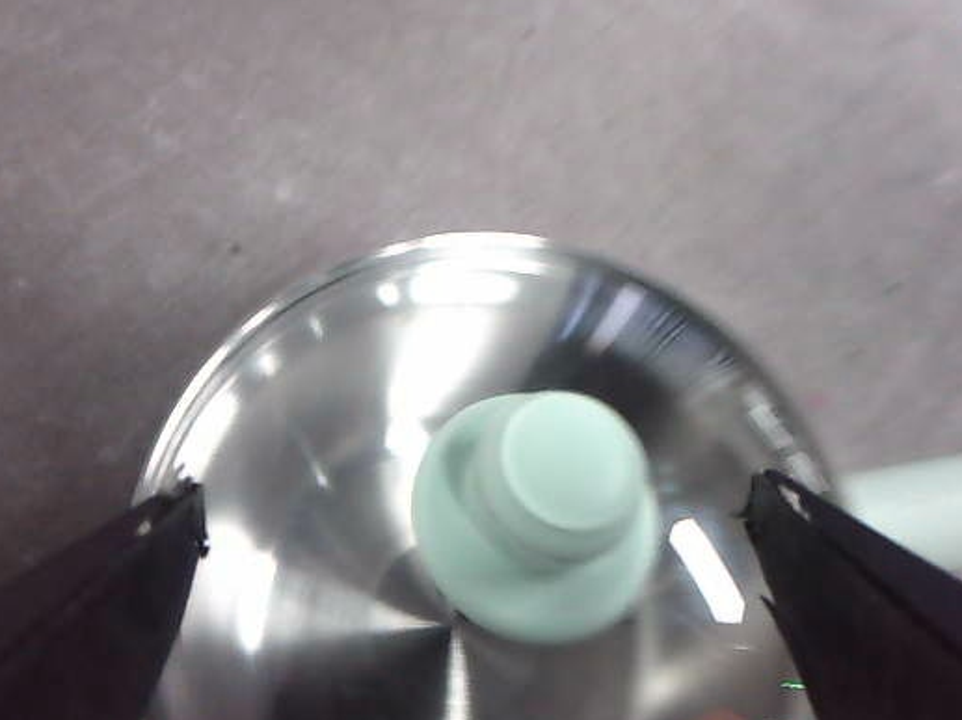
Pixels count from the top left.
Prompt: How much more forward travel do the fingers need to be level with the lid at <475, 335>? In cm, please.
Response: The lid at <475, 335>: 10.3 cm.

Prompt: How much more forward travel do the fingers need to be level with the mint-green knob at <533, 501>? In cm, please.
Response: The mint-green knob at <533, 501>: 2.0 cm.

